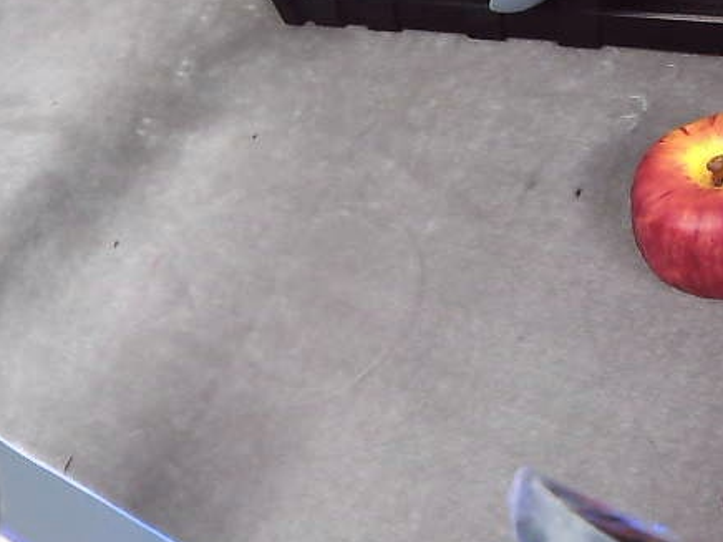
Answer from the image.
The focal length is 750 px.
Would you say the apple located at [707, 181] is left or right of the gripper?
Right

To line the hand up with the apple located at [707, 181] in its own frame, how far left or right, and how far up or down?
Right by 0.176 m, then up by 0.026 m

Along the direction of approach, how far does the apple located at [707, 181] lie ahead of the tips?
0.184 m

